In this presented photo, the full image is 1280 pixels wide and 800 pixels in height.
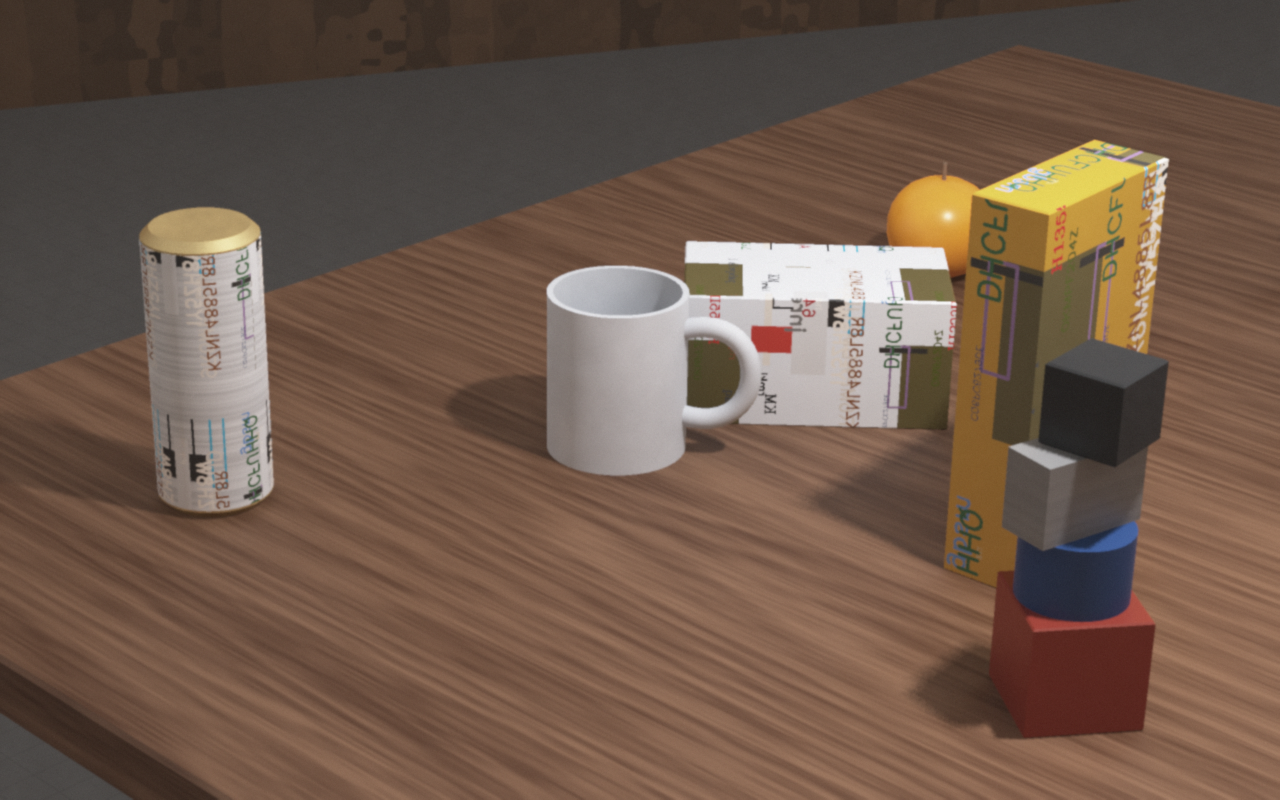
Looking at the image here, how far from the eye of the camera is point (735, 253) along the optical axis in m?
1.23

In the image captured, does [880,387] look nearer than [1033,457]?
No

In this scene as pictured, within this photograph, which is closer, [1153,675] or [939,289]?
[1153,675]

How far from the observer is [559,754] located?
36.49 inches

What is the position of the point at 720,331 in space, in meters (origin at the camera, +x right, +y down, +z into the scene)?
(0.038, -0.032, 1.140)

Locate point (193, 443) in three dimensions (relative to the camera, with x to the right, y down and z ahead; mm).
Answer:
(-201, 20, 1086)

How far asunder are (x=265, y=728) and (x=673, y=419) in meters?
0.29

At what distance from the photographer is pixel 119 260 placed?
3443 mm

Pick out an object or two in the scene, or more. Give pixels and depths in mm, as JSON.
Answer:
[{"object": "box", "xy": [826, 332], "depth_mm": 1185}]

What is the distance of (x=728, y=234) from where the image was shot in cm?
145.8

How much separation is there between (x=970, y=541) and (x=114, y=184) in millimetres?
2882

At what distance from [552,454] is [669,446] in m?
0.06

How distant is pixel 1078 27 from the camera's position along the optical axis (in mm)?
4670

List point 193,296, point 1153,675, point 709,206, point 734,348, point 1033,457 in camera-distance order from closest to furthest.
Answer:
point 1033,457
point 1153,675
point 193,296
point 734,348
point 709,206

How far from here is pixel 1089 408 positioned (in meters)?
0.90

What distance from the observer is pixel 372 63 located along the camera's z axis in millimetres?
4302

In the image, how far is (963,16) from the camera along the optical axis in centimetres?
472.6

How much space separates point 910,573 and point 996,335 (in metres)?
0.12
